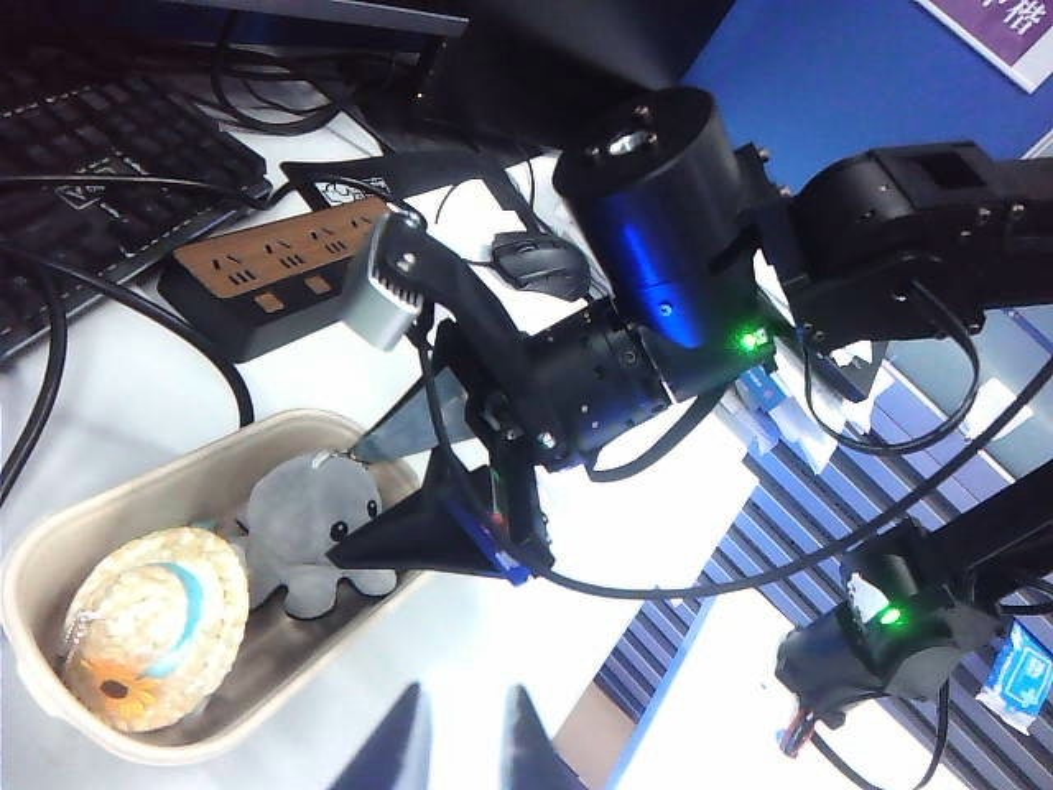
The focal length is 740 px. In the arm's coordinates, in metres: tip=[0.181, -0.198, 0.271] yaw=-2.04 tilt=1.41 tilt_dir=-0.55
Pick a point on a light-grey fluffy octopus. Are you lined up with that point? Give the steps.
Light-grey fluffy octopus: at (315, 524)
Going straight down, the gripper lands: below the picture
Gap right in the picture ≈ -0.006 m
Gap up in the picture ≈ 0.172 m
Picture right, in the arm's axes = (cos(yaw), sin(yaw)) = (cos(-2.04), sin(-2.04)) = (-0.452, -0.892)
Picture up, in the arm's axes = (-sin(yaw), cos(yaw)) = (0.892, -0.452)
Move = gap right × picture right + gap up × picture up = -0.006 × (-0.452, -0.892) + 0.172 × (0.892, -0.452) = (0.156, -0.072) m
New position = tip + move = (0.181, -0.198) + (0.156, -0.072) = (0.337, -0.270) m
Length of the move = √(0.156² + (-0.072)²) = 0.172 m
Lined up (within 0.02 m)? 0.172 ≥ 0.02, so no
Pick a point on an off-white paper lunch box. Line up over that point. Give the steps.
Off-white paper lunch box: at (74, 534)
Going straight down, the gripper lands: below the picture
Gap right in the picture ≈ -0.091 m
Gap up in the picture ≈ 0.139 m
Picture right, in the arm's axes = (cos(yaw), sin(yaw)) = (cos(-2.04), sin(-2.04)) = (-0.452, -0.892)
Picture up, in the arm's axes = (-sin(yaw), cos(yaw)) = (0.892, -0.452)
Move = gap right × picture right + gap up × picture up = -0.091 × (-0.452, -0.892) + 0.139 × (0.892, -0.452) = (0.165, 0.018) m
New position = tip + move = (0.181, -0.198) + (0.165, 0.018) = (0.346, -0.180) m
Length of the move = √(0.165² + 0.018²) = 0.166 m
Lined up before moving (within 0.02 m)? 0.166 ≥ 0.02, so no
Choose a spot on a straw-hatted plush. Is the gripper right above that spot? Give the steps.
Straw-hatted plush: at (157, 618)
Going straight down, the gripper lands: below the picture
Gap right in the picture ≈ -0.050 m
Gap up in the picture ≈ 0.107 m
Picture right, in the arm's axes = (cos(yaw), sin(yaw)) = (cos(-2.04), sin(-2.04)) = (-0.452, -0.892)
Picture up, in the arm's axes = (-sin(yaw), cos(yaw)) = (0.892, -0.452)
Move = gap right × picture right + gap up × picture up = -0.050 × (-0.452, -0.892) + 0.107 × (0.892, -0.452) = (0.118, -0.004) m
New position = tip + move = (0.181, -0.198) + (0.118, -0.004) = (0.299, -0.202) m
Length of the move = √(0.118² + (-0.004)²) = 0.118 m
Lined up (within 0.02 m)? 0.118 ≥ 0.02, so no
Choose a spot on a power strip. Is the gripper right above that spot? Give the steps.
Power strip: at (282, 280)
Going straight down, the gripper lands: below the picture
Gap right in the picture ≈ -0.069 m
Gap up in the picture ≈ 0.357 m
Picture right, in the arm's axes = (cos(yaw), sin(yaw)) = (cos(-2.04), sin(-2.04)) = (-0.452, -0.892)
Picture up, in the arm's axes = (-sin(yaw), cos(yaw)) = (0.892, -0.452)
Move = gap right × picture right + gap up × picture up = -0.069 × (-0.452, -0.892) + 0.357 × (0.892, -0.452) = (0.350, -0.100) m
New position = tip + move = (0.181, -0.198) + (0.350, -0.100) = (0.531, -0.298) m
Length of the move = √(0.350² + (-0.100)²) = 0.364 m
Lined up (within 0.02 m)? 0.364 ≥ 0.02, so no
